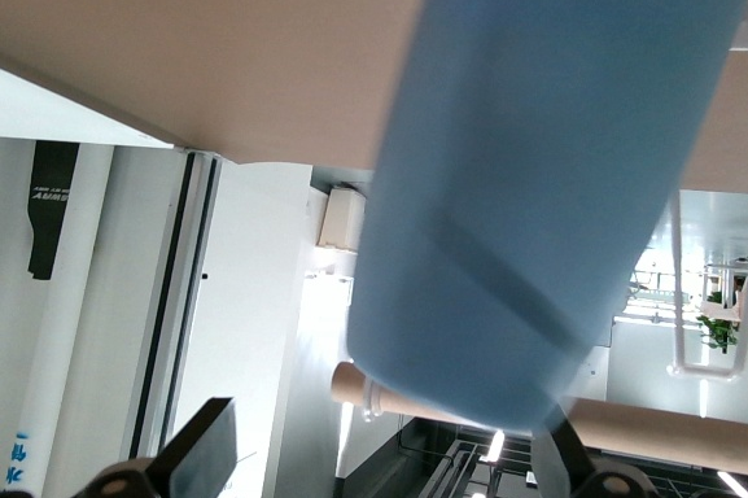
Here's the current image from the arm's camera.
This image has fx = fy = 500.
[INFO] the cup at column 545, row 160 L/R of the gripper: Right.
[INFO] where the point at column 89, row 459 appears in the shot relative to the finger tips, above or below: Below.
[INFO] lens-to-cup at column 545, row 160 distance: 0.094 m.
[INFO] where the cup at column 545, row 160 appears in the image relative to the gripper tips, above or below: Above.
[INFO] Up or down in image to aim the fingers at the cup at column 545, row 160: Up.
